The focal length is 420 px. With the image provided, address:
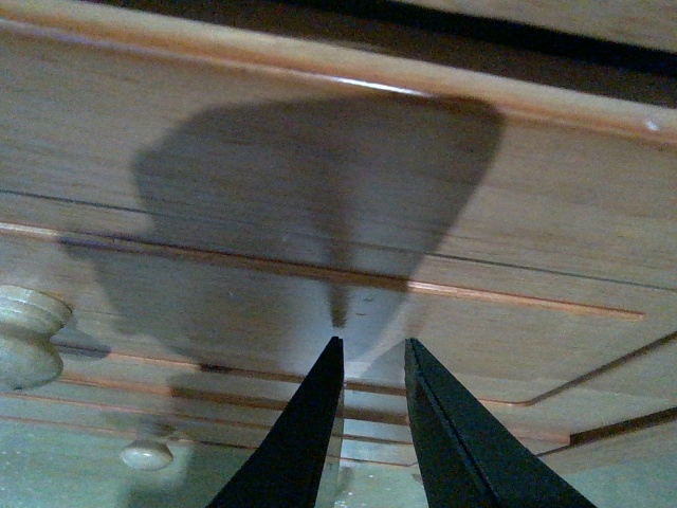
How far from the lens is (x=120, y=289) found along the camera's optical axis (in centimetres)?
8.6

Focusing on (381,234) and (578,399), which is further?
(578,399)

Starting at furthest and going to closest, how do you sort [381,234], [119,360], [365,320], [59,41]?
[119,360], [365,320], [381,234], [59,41]

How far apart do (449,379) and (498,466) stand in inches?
0.83

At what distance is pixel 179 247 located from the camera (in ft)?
0.237

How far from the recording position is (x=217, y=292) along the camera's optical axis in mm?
85

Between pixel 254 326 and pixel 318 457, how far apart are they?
41 mm

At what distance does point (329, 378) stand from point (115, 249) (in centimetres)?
4.5

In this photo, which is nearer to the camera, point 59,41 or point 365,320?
point 59,41

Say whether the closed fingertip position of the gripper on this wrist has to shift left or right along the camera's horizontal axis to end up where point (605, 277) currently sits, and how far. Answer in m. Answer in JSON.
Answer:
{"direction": "right", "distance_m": 0.038}

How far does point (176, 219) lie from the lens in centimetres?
6.6

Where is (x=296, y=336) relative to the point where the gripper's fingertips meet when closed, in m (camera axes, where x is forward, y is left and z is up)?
(0.002, 0.018, 0.004)

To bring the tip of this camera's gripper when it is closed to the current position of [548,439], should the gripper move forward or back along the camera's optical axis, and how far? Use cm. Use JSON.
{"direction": "forward", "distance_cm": 7.4}

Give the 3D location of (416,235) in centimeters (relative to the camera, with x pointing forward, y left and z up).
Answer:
(6.6, -1.2, 0.4)

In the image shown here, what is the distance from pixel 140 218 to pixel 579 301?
80mm

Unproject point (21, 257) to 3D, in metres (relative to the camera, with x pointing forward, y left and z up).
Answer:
(0.077, 0.059, 0.000)

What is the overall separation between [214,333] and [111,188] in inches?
2.07

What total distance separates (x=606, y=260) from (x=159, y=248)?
0.246ft

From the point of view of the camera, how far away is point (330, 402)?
76 millimetres

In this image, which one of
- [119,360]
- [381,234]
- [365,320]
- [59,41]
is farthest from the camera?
[119,360]

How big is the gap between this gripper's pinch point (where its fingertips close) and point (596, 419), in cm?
10.1

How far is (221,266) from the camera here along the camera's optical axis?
0.251 ft

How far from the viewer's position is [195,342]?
11.1cm

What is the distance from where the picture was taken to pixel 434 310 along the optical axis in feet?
0.286

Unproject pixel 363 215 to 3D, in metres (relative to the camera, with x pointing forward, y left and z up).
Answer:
(0.062, -0.004, 0.006)

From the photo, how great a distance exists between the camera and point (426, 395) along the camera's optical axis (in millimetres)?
79

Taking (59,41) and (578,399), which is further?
(578,399)
